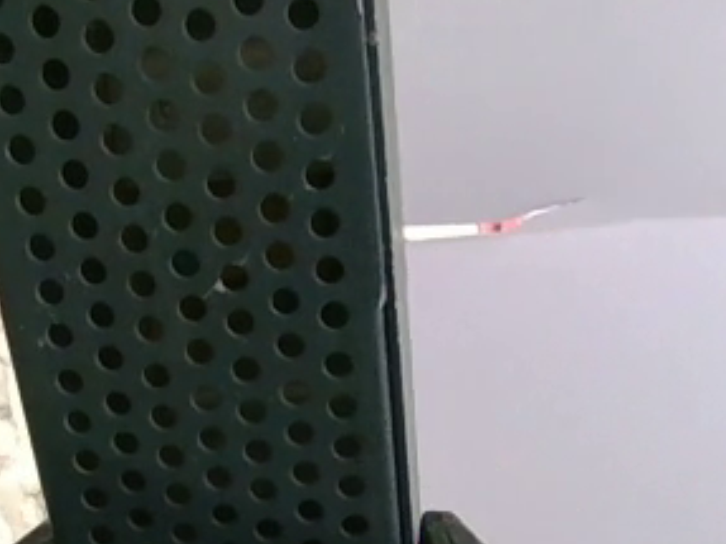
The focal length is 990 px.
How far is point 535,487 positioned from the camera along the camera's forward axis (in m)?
0.856

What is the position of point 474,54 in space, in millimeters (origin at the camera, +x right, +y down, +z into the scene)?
(79, -155, 750)

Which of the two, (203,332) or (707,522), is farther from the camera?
(707,522)

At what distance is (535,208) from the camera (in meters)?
0.948

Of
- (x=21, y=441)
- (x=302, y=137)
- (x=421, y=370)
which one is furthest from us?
(x=421, y=370)

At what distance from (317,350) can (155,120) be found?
0.029 m

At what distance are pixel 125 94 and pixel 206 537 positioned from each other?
5.1 centimetres

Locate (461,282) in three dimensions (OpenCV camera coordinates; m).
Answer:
(0.092, 0.012, 0.950)

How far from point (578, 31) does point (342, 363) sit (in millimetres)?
661

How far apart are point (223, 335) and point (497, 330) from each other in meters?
0.831

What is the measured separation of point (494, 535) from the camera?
84.0 centimetres

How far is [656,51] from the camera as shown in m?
0.745

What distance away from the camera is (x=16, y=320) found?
10.7cm

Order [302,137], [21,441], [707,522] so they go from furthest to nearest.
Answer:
[707,522] > [21,441] > [302,137]

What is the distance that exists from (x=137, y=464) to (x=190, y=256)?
26 mm

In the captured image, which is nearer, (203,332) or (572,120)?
(203,332)

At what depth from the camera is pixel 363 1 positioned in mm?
98

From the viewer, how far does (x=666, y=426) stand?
0.866 meters

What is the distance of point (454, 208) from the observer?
95.3cm

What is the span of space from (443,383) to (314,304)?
2.665 feet

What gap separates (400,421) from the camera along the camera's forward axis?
0.359 feet

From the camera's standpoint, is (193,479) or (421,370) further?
(421,370)

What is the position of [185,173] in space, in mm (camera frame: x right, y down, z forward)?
(-18, -10, 102)
